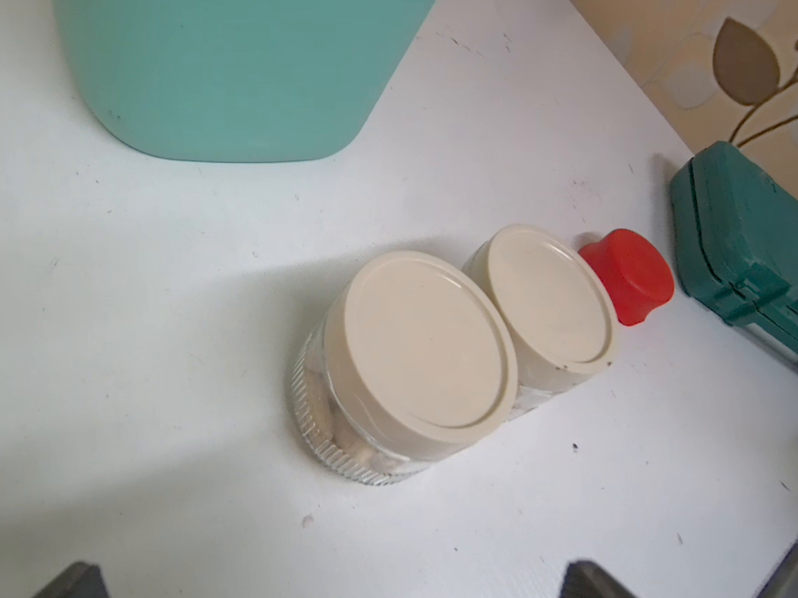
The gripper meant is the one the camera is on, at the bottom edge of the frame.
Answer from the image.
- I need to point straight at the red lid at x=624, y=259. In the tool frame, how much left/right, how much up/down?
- 8.6 inches right, 1.2 inches down
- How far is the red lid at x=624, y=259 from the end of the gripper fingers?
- 13.7 inches
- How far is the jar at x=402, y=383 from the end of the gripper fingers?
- 3.3 inches
